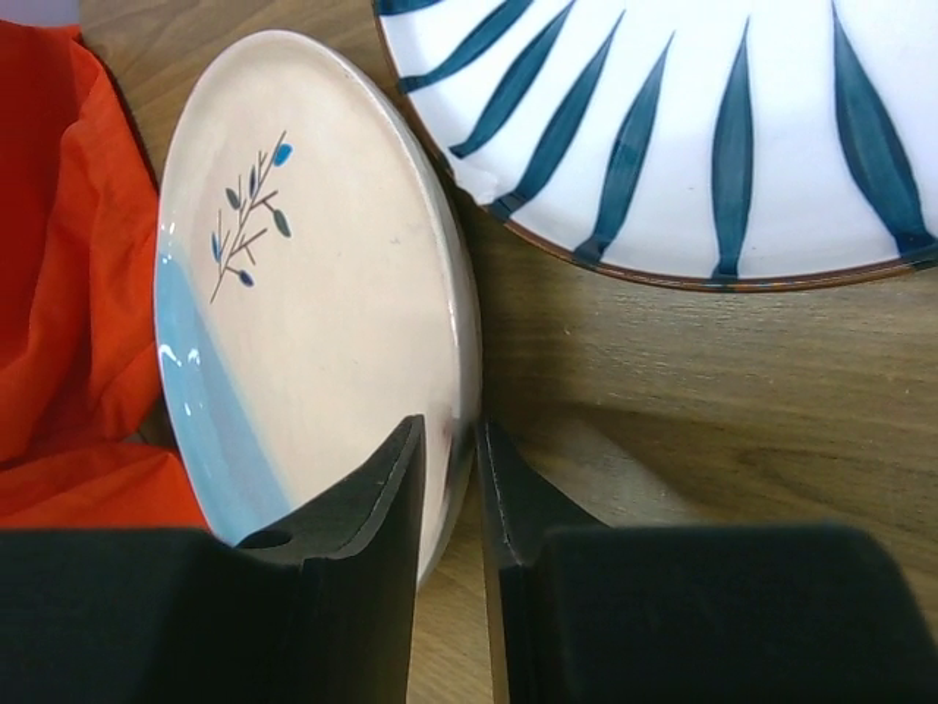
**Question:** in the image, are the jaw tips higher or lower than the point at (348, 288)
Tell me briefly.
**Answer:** The jaw tips are lower in the image.

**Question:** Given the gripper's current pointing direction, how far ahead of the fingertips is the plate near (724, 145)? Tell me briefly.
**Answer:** Something like 27 mm.

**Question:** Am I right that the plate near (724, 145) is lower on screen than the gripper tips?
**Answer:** No.

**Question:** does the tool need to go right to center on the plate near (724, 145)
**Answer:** Yes

